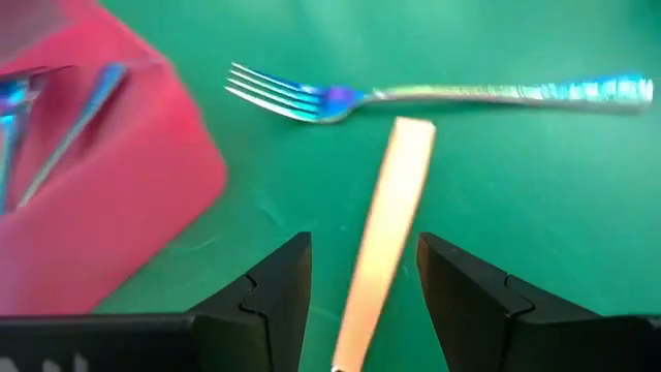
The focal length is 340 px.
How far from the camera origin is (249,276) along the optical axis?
7.4 centimetres

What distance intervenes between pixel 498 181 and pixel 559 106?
0.179ft

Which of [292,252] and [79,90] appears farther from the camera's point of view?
[79,90]

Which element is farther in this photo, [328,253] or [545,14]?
[545,14]

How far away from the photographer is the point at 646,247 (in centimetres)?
12.8

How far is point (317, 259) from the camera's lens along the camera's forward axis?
0.15 m

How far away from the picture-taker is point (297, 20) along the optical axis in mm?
227

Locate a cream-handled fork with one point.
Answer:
(381, 233)

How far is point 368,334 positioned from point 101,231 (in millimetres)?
106

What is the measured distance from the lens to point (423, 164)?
15.4 cm

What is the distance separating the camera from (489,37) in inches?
7.60

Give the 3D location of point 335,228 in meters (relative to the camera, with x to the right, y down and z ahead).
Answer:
(0.001, 0.018, 0.152)

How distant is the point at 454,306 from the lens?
0.08m

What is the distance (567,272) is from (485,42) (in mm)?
132

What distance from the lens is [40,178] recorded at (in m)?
0.18

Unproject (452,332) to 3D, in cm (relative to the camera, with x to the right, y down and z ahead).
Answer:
(2.9, 3.5, 8.2)

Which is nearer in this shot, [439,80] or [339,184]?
[339,184]

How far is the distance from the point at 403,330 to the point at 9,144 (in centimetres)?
23.0
